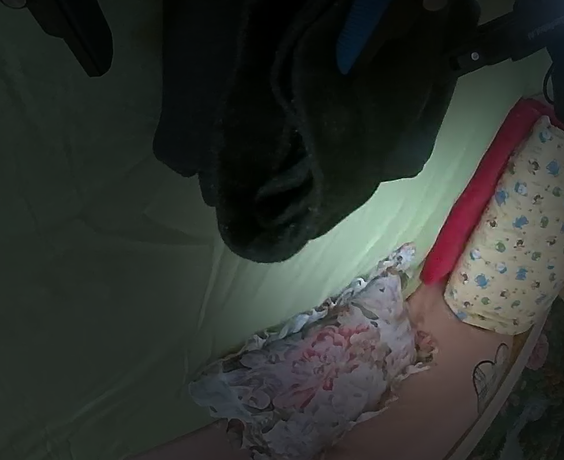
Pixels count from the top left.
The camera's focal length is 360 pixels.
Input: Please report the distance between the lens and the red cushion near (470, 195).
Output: 26.8 in
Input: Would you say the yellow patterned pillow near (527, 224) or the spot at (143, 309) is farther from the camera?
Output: the yellow patterned pillow near (527, 224)
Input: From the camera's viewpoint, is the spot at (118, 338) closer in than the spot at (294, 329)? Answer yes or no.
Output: yes
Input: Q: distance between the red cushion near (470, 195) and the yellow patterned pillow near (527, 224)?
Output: 6.3 in
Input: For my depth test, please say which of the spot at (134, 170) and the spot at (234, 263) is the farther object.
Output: the spot at (234, 263)
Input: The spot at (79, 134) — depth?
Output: 5.0 in
